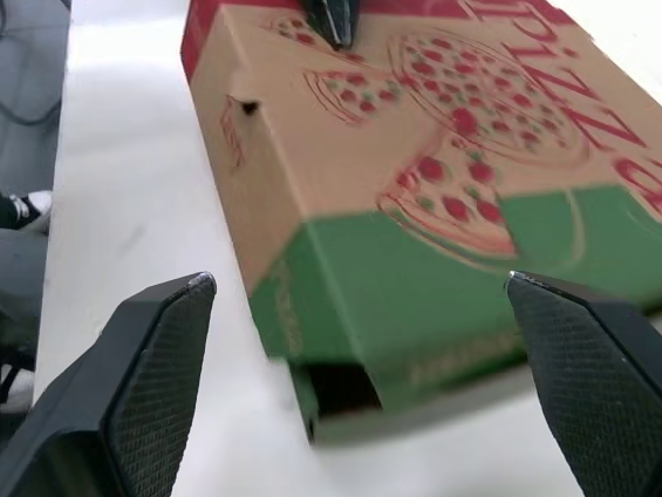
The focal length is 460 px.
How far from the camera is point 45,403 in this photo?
60 mm

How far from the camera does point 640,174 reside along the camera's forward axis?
210 mm

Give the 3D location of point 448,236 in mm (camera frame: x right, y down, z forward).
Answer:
(40, -4, 157)

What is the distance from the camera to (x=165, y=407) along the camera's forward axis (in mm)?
73

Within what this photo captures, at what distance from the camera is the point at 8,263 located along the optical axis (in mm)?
333

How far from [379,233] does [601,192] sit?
0.11m

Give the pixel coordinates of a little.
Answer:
[339, 388]

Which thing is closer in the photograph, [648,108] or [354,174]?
[354,174]

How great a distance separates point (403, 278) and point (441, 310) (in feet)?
0.05

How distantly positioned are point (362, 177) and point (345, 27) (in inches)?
3.46

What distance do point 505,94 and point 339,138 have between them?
10.5 centimetres

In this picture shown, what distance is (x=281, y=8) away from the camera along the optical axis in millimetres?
214

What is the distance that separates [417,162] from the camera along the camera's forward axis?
0.18 m

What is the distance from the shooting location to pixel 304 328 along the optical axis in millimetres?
147

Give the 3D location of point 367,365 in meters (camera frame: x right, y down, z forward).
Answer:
(0.010, 0.031, 0.124)

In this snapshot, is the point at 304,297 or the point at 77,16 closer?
the point at 304,297

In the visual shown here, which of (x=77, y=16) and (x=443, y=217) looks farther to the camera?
(x=77, y=16)

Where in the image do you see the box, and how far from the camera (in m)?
(421, 277), 0.143 m

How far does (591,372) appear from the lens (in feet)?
0.24
